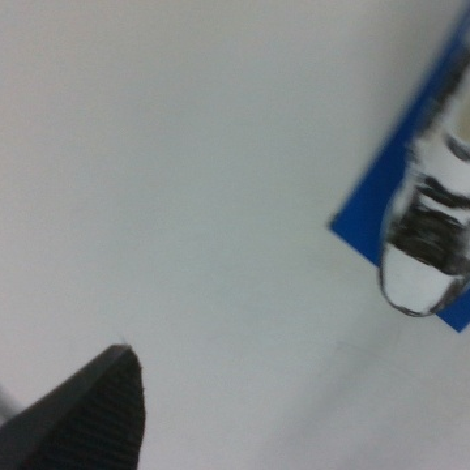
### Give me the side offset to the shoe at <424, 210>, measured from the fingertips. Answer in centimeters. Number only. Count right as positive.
+5.6

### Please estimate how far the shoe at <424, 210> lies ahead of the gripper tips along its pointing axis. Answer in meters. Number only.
0.149

